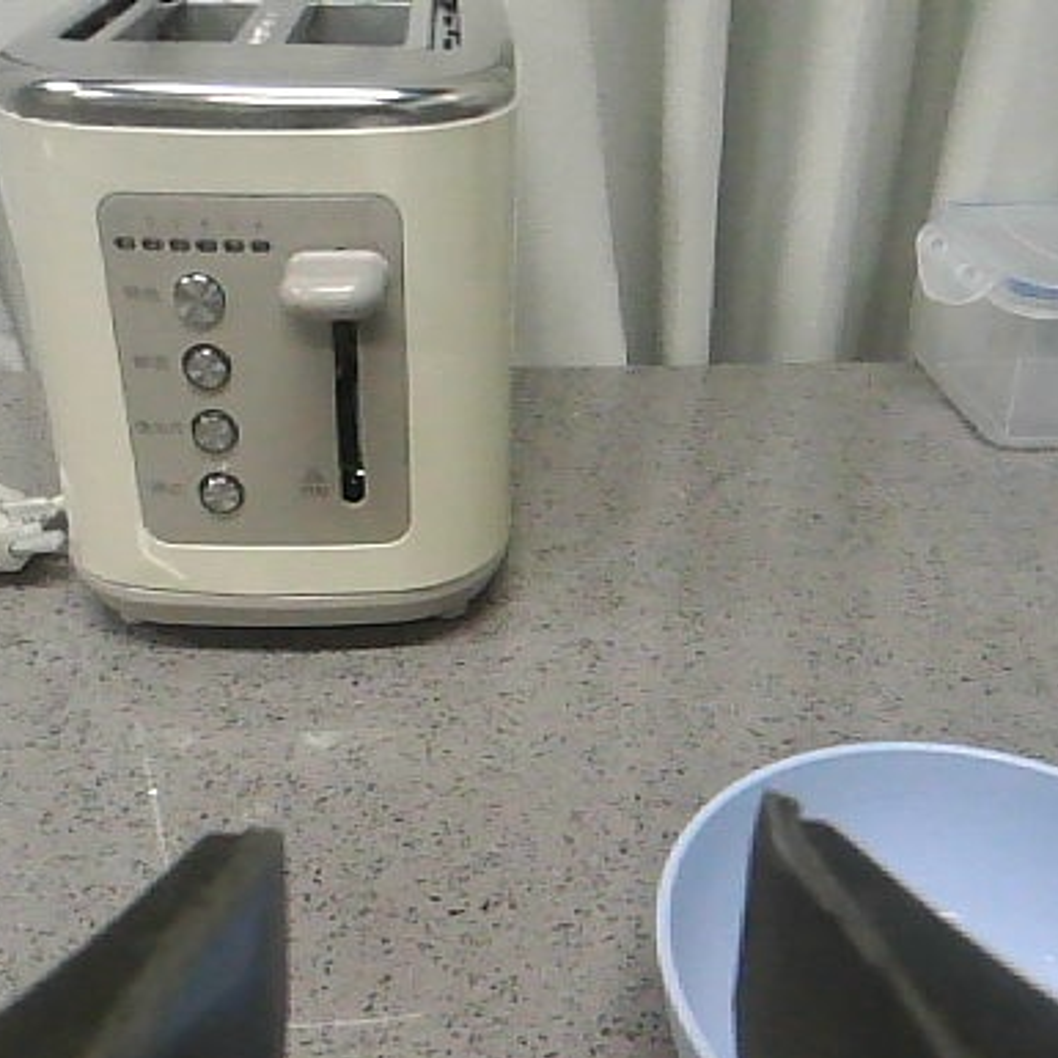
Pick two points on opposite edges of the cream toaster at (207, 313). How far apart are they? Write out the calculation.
Physical size ≈ 14.2 cm
Edge pixels: (28, 313), (509, 313)
Size in pixels = 509 - 28 = 481 px
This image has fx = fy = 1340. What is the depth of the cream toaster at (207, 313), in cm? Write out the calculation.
Distance from the camera = focal length * physical size / size in pixels = 1340 * 14.2 / 481 = 39.6 cm
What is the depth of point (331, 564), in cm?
43.0
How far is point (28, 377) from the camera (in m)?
0.65
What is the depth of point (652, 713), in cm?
42.8
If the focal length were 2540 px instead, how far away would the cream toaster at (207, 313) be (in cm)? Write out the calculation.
Distance from the camera = focal length * physical size / size in pixels = 2540 * 14.2 / 481 = 75.0 cm
